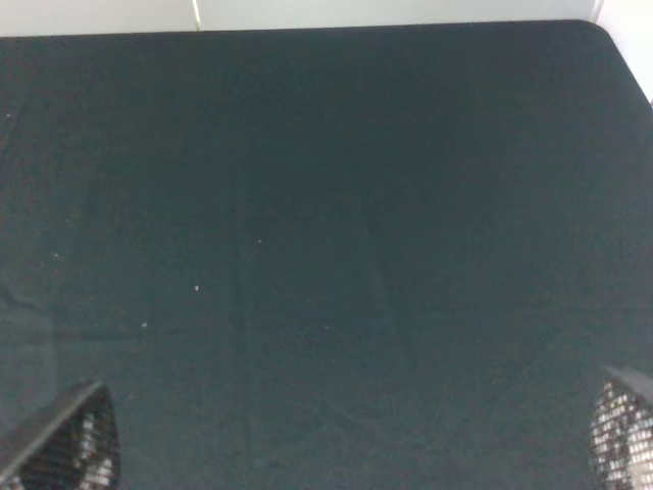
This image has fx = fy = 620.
At what distance from the camera does point 520,15 appear?
65.5 centimeters
At what distance from the camera does point 201,422 appear?
37.6 centimeters
At what distance from the camera does point 417,352 appear?
41.0 centimeters
